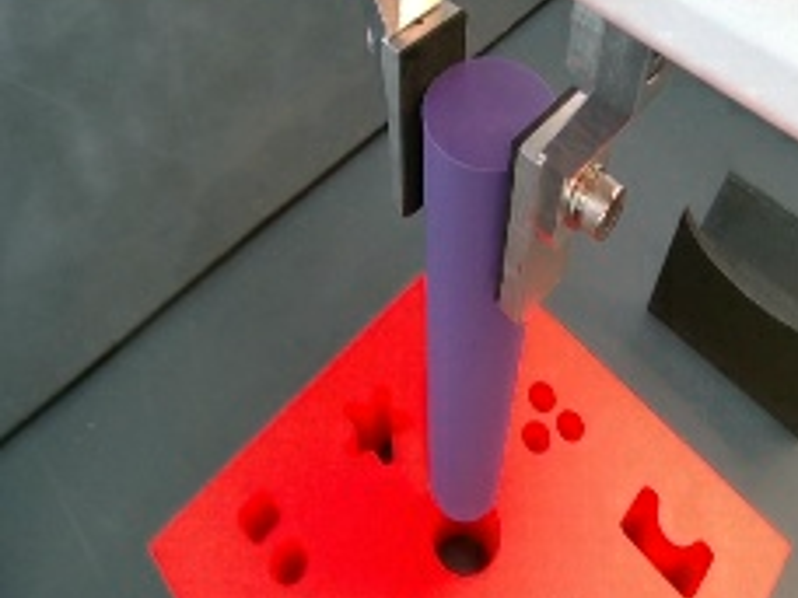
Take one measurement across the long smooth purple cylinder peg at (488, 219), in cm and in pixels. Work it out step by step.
Physical size ~ 15.6 cm
Endpoints: (488, 61), (488, 508)
Size in pixels = 508 - 61 = 447 px
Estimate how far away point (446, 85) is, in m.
0.139
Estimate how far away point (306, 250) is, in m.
0.424
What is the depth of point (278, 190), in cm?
43.3
